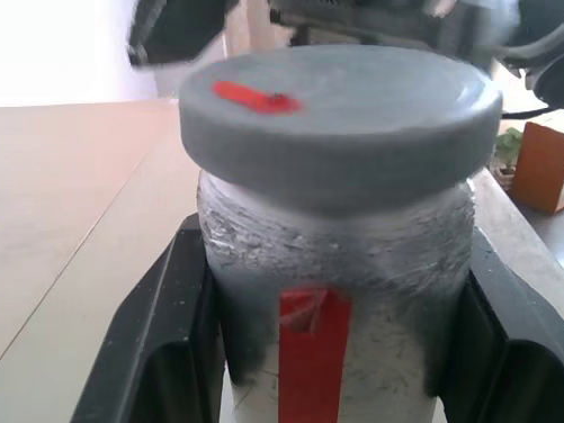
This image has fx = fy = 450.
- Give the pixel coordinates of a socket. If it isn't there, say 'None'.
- None
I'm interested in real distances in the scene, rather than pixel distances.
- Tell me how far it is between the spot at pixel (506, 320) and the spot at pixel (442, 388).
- 2.3 centimeters
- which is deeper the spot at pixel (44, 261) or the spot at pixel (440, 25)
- the spot at pixel (44, 261)
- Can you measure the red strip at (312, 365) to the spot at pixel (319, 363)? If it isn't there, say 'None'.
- 0.1 centimeters
